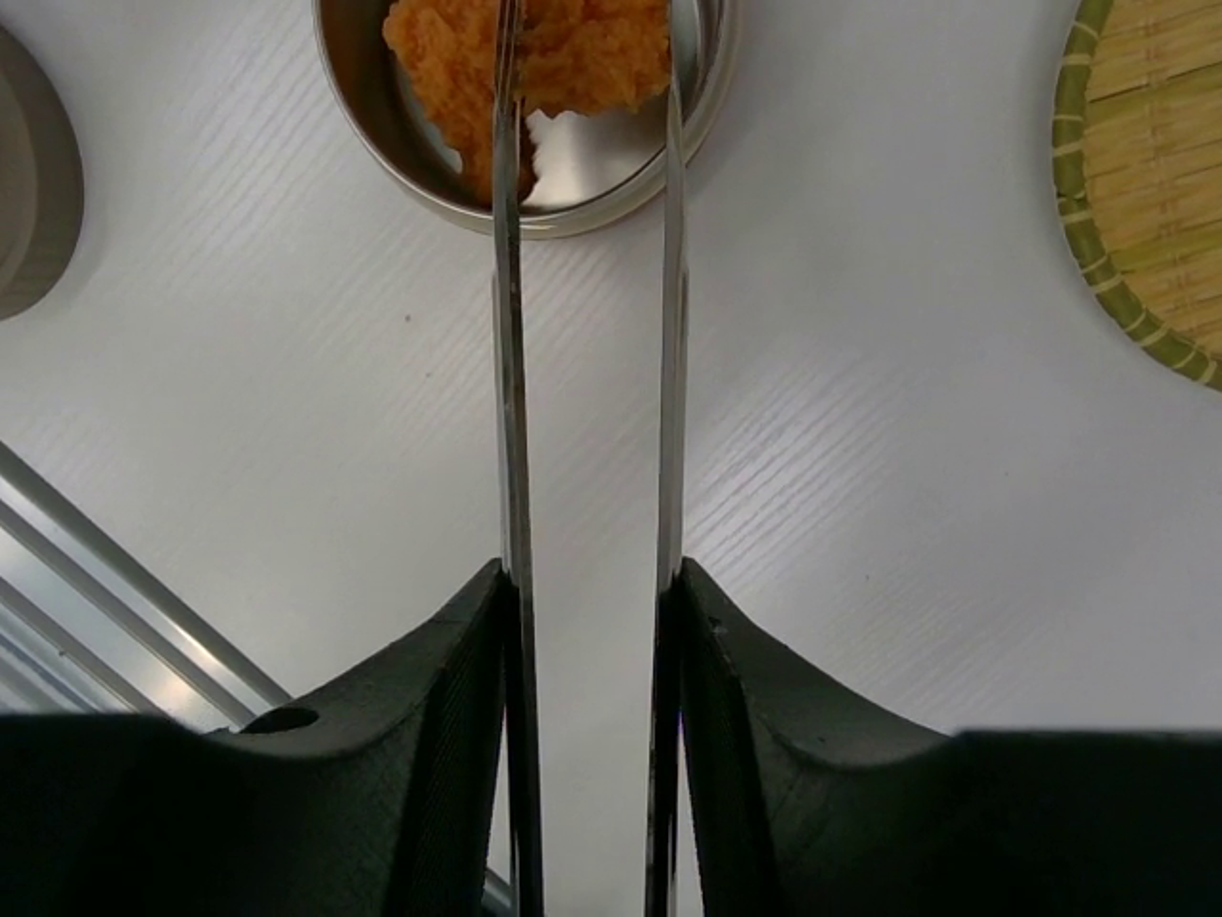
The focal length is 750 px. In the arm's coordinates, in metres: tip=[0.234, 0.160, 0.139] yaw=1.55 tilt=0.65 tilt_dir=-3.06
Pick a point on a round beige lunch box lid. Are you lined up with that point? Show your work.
Round beige lunch box lid: pixel (41, 153)
Spot straight below the gripper: (624, 443)
Gap right in the picture ≈ -0.200 m
Gap up in the picture ≈ 0.099 m
Picture right, in the arm's axes = (cos(yaw), sin(yaw)) = (cos(1.55), sin(1.55)) = (0.021, 1.000)
Picture up, in the arm's axes = (-sin(yaw), cos(yaw)) = (-1.000, 0.021)
Move = gap right × picture right + gap up × picture up = -0.200 × (0.021, 1.000) + 0.099 × (-1.000, 0.021) = (-0.103, -0.198) m
New position = tip + move = (0.234, 0.160) + (-0.103, -0.198) = (0.131, -0.038) m
Distance to move = √((-0.103)² + (-0.198)²) = 0.223 m
Lined up (within 0.02 m)? 0.223 ≥ 0.02, so no
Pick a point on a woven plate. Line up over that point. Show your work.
Woven plate: pixel (1138, 86)
Spot straight below the gripper: (624, 443)
Gap right in the picture ≈ 0.151 m
Gap up in the picture ≈ 0.114 m
Picture right, in the arm's axes = (cos(yaw), sin(yaw)) = (cos(1.55), sin(1.55)) = (0.021, 1.000)
Picture up, in the arm's axes = (-sin(yaw), cos(yaw)) = (-1.000, 0.021)
Move = gap right × picture right + gap up × picture up = 0.151 × (0.021, 1.000) + 0.114 × (-1.000, 0.021) = (-0.111, 0.153) m
New position = tip + move = (0.234, 0.160) + (-0.111, 0.153) = (0.123, 0.313) m
Distance to move = √((-0.111)² + 0.153²) = 0.189 m
Already lined up (within 0.02 m)? 0.189 ≥ 0.02, so no
